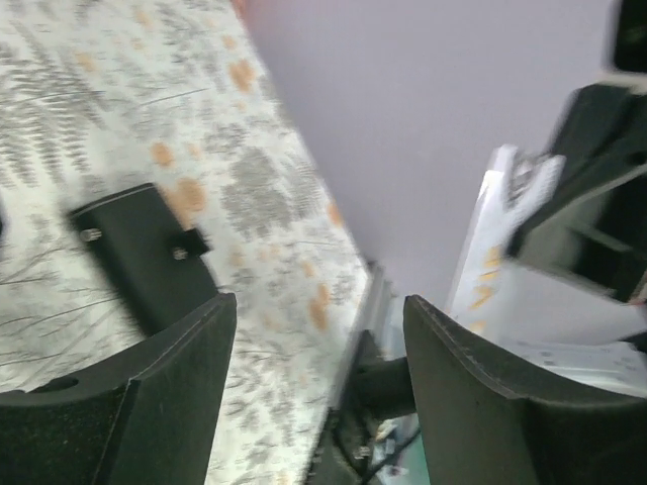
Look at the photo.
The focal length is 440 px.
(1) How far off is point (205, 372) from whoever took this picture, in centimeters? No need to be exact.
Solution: Around 11cm.
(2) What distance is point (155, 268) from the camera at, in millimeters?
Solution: I'd estimate 274mm.
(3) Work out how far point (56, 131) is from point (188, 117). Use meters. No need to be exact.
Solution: Best guess: 0.15m.
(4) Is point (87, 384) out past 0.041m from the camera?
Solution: yes
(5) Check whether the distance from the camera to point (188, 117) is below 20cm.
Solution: no
